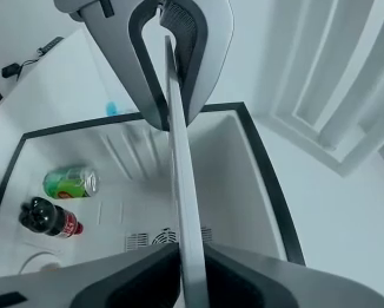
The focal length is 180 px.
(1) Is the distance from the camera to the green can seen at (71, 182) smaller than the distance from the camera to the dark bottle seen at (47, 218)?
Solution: No.
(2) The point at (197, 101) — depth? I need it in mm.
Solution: 126
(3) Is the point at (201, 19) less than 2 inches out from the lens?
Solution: No.
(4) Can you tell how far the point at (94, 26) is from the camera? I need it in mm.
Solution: 86
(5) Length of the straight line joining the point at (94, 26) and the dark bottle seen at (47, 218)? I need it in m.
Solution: 0.301
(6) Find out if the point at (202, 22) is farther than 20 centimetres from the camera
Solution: No.
